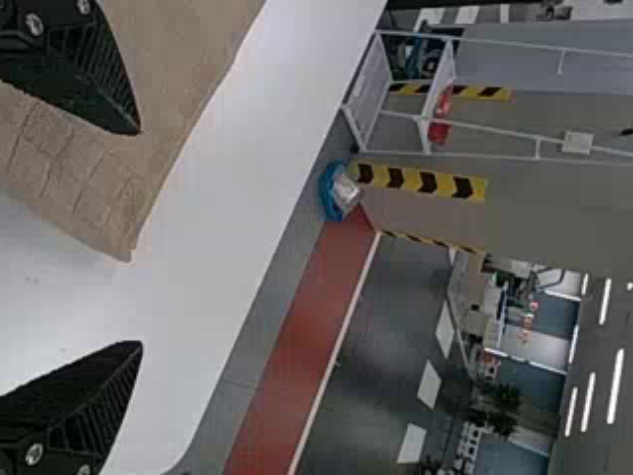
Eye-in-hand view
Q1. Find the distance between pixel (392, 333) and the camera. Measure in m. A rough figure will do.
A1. Relative to the camera, pixel (392, 333) sits at a depth of 4.46 m.

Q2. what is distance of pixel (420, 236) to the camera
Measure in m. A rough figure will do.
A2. Looking through the camera, pixel (420, 236) is about 3.03 m away.

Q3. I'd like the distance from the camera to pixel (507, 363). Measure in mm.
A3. Pixel (507, 363) has a depth from the camera of 13798 mm.

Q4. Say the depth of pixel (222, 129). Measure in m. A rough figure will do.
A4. Relative to the camera, pixel (222, 129) sits at a depth of 0.45 m.

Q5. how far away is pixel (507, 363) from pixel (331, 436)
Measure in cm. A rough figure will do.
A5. Pixel (331, 436) and pixel (507, 363) are 1219 cm apart.

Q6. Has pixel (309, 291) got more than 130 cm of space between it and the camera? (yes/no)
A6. Yes

